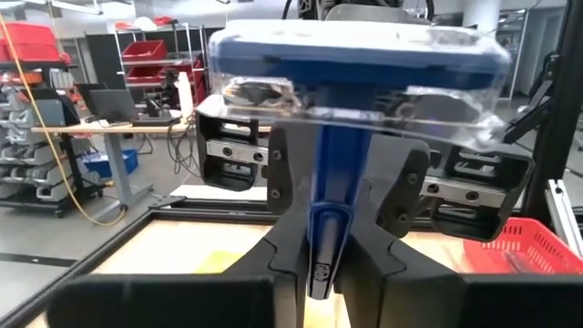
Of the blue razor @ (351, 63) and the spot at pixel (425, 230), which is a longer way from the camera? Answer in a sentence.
The spot at pixel (425, 230) sits farther back.
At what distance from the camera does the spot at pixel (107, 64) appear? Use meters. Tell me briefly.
Roughly 4.43 m from the viewpoint.
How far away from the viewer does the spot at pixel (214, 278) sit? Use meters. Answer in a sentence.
That's 0.04 m.
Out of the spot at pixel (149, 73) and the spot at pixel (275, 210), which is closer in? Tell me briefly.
Going with the spot at pixel (275, 210).
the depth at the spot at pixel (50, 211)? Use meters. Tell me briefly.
2.46 m, roughly.
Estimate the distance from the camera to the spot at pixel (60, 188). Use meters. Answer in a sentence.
I'd say 2.39 m.
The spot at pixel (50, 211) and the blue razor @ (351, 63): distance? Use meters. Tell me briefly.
~3.21 m
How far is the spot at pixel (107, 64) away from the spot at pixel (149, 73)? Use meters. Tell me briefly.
About 0.68 m apart.
